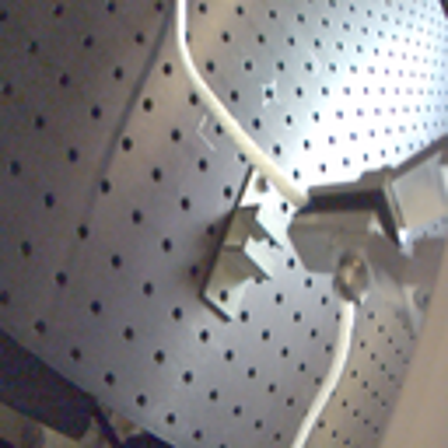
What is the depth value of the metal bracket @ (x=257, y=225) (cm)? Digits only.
24.8

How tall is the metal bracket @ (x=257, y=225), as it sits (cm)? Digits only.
2.9

